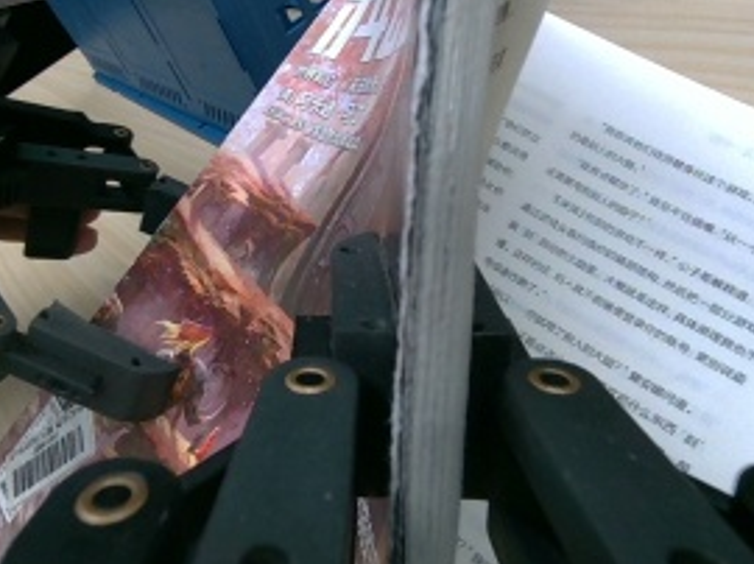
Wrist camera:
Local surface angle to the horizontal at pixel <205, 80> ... 89°
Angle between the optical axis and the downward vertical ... 43°
